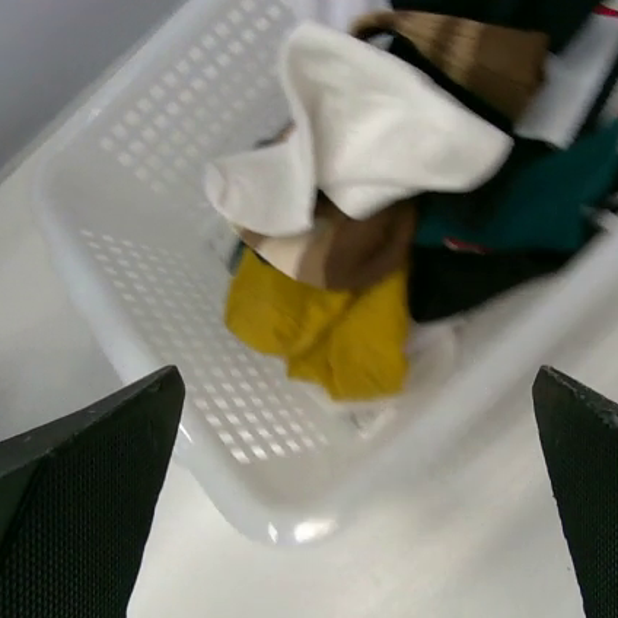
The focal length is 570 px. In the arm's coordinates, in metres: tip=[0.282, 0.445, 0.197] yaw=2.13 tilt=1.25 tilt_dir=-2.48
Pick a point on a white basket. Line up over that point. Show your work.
White basket: at (284, 462)
Where the gripper would land: (412, 420)
Error right in the image ≈ -0.068 m
Error up in the image ≈ -0.012 m
Image right, in the arm's axes = (cos(yaw), sin(yaw)) = (cos(2.13), sin(2.13)) = (-0.531, 0.848)
Image up, in the arm's axes = (-sin(yaw), cos(yaw)) = (-0.848, -0.531)
Move = error right × image right + error up × image up = -0.068 × (-0.531, 0.848) + (-0.012) × (-0.848, -0.531) = (0.046, -0.051) m
Target = tip + move = (0.282, 0.445) + (0.046, -0.051) = (0.328, 0.394) m
Length of the move = √(0.046² + (-0.051)²) = 0.069 m
Already lined up (within 0.02 m)? 0.069 ≥ 0.02, so no
